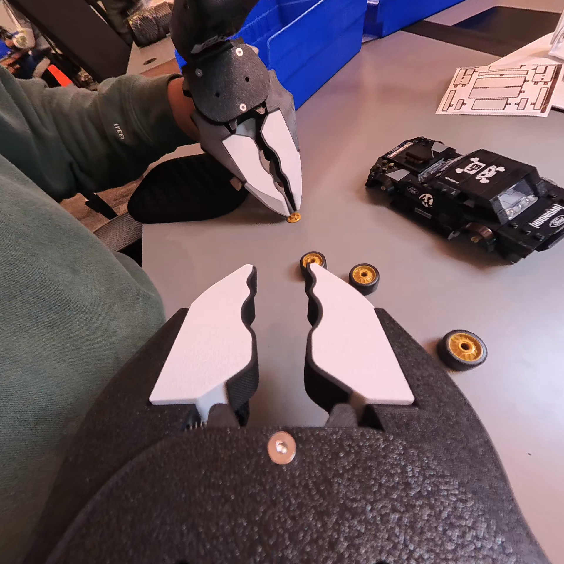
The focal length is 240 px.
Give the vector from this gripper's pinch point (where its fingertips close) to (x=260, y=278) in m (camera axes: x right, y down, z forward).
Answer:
(-0.021, 0.005, 0.089)

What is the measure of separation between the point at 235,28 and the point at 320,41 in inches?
11.42

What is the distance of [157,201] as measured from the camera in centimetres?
31.5

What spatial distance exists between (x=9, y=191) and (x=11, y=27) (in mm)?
5360

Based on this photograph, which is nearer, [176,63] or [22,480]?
[22,480]

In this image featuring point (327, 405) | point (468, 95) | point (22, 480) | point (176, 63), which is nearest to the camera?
point (327, 405)

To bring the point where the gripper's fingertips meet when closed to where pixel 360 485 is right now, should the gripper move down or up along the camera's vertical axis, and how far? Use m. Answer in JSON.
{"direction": "down", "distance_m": 0.046}

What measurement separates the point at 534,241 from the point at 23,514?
32.5 cm

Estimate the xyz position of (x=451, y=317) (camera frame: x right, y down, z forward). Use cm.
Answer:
(12.4, 2.6, 17.2)

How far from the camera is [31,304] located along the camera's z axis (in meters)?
0.15

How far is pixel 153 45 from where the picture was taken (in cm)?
68.1

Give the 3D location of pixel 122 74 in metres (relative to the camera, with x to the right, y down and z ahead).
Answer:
(-0.560, -0.728, 0.830)

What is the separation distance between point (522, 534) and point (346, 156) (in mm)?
333

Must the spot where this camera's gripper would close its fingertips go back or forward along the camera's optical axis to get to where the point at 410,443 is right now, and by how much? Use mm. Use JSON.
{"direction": "back", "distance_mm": 91}

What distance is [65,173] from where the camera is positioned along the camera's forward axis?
295 mm

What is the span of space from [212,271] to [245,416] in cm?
14.5

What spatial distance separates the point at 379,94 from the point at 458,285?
339mm

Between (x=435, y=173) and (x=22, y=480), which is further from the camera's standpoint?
(x=435, y=173)

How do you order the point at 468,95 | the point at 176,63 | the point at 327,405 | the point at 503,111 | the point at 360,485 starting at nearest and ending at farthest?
1. the point at 360,485
2. the point at 327,405
3. the point at 503,111
4. the point at 468,95
5. the point at 176,63

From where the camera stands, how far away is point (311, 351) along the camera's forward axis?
76mm

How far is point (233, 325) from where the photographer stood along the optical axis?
0.281 feet

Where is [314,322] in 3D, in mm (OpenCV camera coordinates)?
(14, 18, 103)

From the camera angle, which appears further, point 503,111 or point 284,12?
point 284,12

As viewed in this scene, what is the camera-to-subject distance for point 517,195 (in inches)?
6.88

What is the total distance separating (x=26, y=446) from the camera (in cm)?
11.8

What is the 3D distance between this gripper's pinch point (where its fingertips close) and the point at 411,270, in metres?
0.12

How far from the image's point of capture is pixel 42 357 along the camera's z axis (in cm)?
14.0
